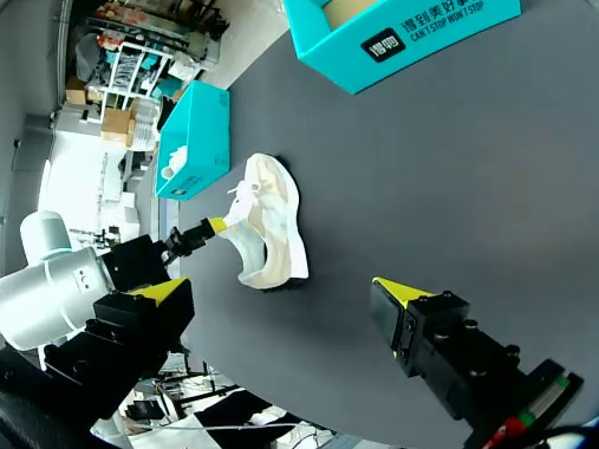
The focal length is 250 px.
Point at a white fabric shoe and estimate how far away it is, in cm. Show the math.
Location: (261, 219)
Edge pixels: (228, 225), (295, 217)
Size in the image = √((295 - 228)² + (225 - 217)²) = 67 px
True size ≈ 12.8 cm
Depth = focal length · true size / size in the image = 250 · 12.8 / 67 = 47.8 cm
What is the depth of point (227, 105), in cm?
77.5
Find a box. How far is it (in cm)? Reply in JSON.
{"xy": [117, 119], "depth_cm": 240.3}
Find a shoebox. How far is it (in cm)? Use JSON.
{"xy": [196, 124], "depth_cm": 67.4}
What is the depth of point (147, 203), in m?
1.72
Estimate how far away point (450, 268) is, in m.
0.26
